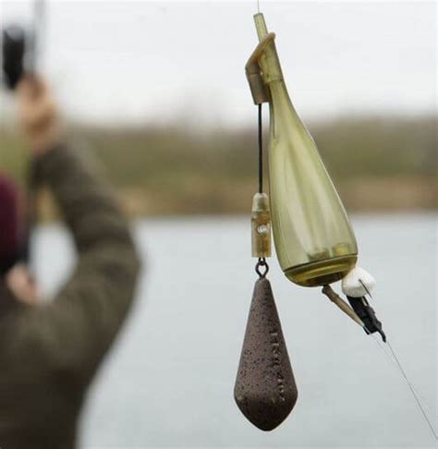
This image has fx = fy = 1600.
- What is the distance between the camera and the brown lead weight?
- Roughly 66.7 cm
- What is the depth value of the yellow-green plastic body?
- Roughly 63.5 cm
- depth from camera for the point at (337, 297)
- Roughly 66.3 cm
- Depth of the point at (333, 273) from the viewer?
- Roughly 64.4 cm
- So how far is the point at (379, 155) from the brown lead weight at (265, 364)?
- Roughly 20.6 cm
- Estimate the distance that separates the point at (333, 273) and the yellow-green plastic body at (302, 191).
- Roughly 3.6 cm
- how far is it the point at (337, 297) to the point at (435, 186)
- Roughly 32.2 cm
